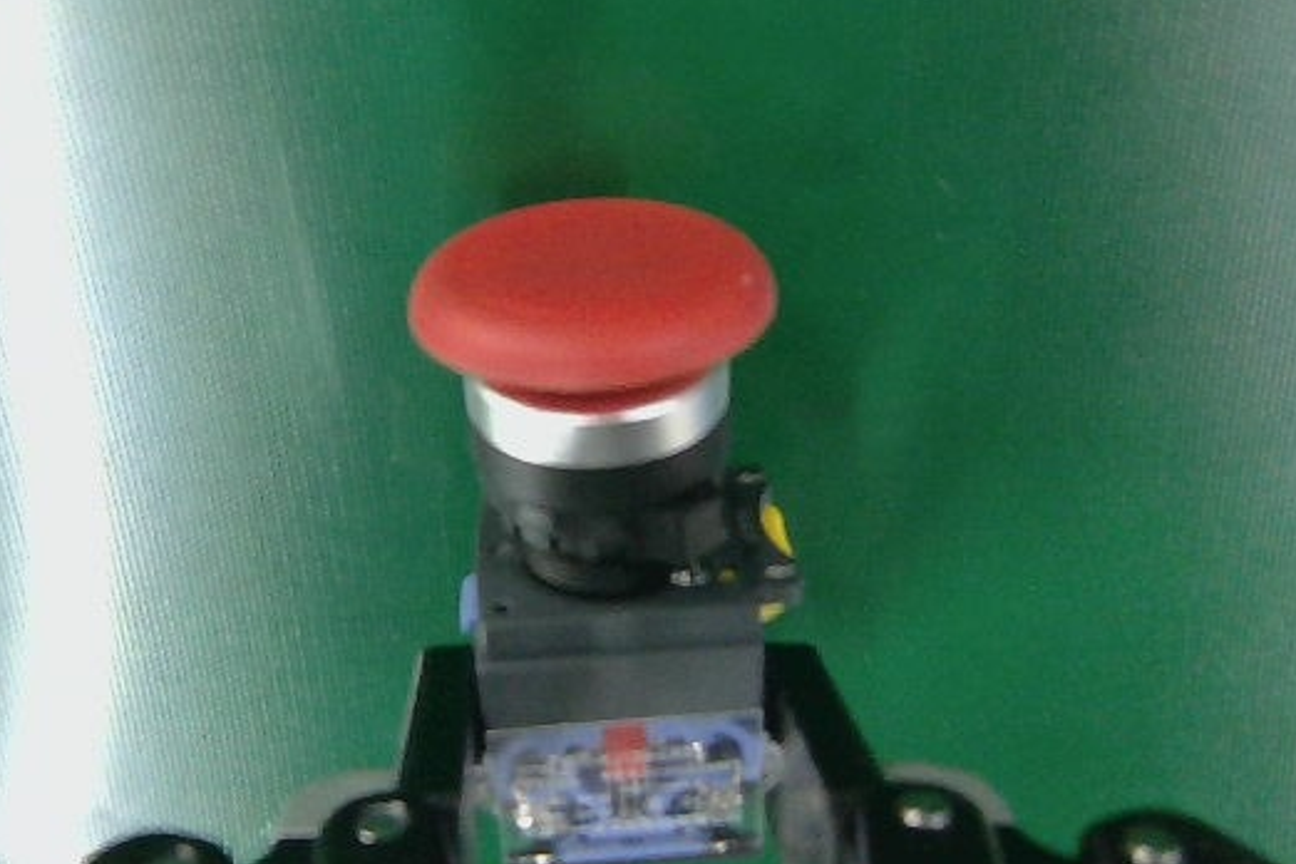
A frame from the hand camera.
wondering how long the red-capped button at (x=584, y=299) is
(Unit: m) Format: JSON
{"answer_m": 0.039}
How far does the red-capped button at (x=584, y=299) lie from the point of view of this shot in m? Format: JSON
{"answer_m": 0.122}
